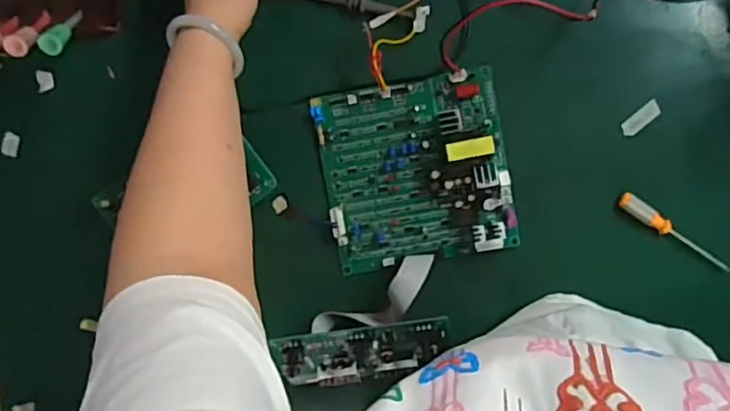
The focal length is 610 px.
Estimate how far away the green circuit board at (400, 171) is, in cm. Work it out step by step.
Edge pixels: (324, 188), (505, 154)
True size across the view: about 17.7 cm
Apparent size = sqrt((505 - 324)^2 + (188 - 154)^2) = 184 px
Distance from the camera = focal length * true size / apparent size = 610 * 17.7 / 184 = 58.7 cm
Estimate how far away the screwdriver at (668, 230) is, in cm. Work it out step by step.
Edge pixels: (618, 197), (729, 272)
True size across the view: about 13.0 cm
Apparent size = sqrt((729 - 618)^2 + (272 - 197)^2) = 134 px
Distance from the camera = focal length * true size / apparent size = 610 * 13.0 / 134 = 59.2 cm
